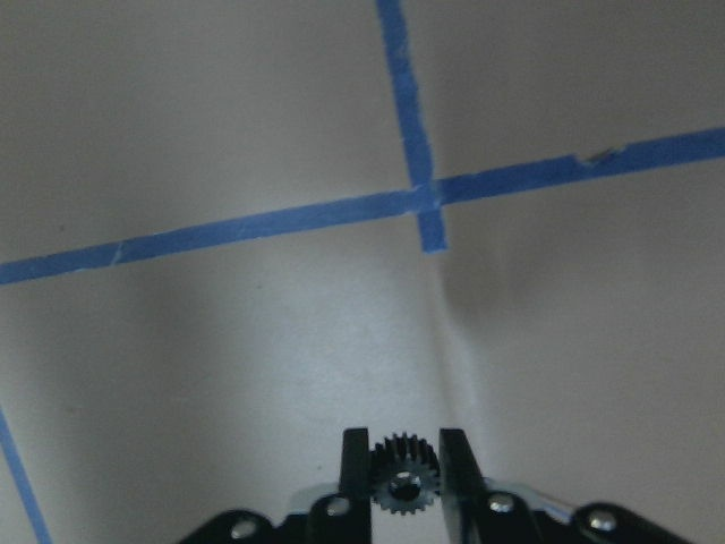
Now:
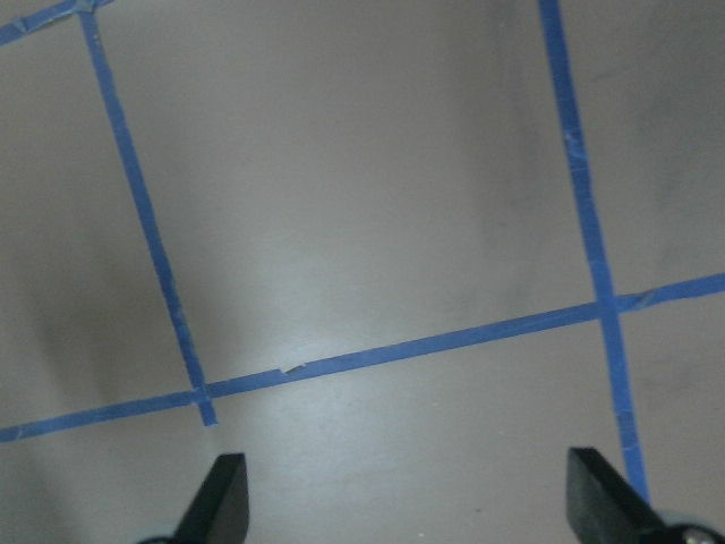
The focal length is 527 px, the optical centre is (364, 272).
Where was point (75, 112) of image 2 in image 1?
out of view
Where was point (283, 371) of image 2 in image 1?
[582, 158]
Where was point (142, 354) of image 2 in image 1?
[331, 124]
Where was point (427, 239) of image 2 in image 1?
out of view
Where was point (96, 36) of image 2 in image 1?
out of view
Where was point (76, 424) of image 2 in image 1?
[208, 243]
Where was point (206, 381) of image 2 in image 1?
[437, 174]
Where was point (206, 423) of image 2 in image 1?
[427, 247]
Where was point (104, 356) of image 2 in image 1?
[266, 127]
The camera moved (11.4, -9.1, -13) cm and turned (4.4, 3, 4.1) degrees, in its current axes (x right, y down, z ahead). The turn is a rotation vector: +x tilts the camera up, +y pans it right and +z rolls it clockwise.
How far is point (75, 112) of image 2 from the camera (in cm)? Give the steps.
In image 1: out of view, so can't triangulate
Depth ≈ 31.0 cm
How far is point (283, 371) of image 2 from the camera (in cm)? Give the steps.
In image 1: (582, 158)
Lens distortion: small
Without the rotation = (582, 158) rotated by (-4.4, -3, -4.1) degrees = (541, 188)
Disparity in x = 541 - 283 = 258 px
Pixels from centre = 541 - 364 = 177 px
Depth = (focal length × move right - pixels from centre × move ahead) / disparity = (527 × 11.4 - 177 × (-13)) / 258 = (6007.8 - (-2301)) / 258 = 8308.8 / 258 = 32.2 cm
